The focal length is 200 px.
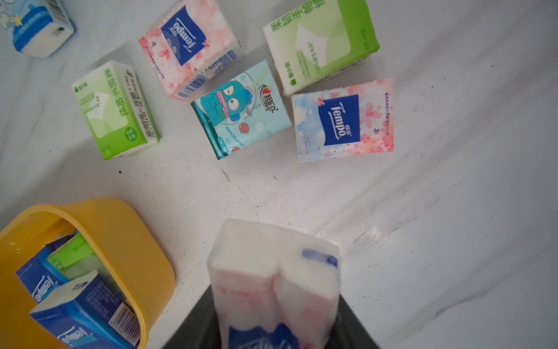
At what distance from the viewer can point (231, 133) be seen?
16.7 centimetres

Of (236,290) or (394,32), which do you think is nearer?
(236,290)

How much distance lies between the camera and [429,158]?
0.565 ft

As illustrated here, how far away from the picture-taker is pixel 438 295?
0.193 meters

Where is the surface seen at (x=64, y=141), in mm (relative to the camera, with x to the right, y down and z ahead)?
(-240, -35, 226)

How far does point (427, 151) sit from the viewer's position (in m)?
0.171

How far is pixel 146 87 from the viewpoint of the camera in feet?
0.657

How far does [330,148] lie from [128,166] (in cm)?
21.7

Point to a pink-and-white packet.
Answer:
(273, 281)

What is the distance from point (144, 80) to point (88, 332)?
21.7 cm

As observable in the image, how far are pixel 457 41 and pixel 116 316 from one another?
35.8 cm

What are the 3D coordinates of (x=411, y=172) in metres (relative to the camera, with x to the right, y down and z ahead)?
(0.126, -0.002, 0.176)

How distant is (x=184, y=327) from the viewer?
0.065 meters

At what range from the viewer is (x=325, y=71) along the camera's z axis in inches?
5.80

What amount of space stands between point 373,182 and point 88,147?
0.310 metres

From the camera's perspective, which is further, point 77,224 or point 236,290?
point 77,224

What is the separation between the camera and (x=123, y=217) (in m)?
0.208

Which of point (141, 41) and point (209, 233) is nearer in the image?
point (141, 41)
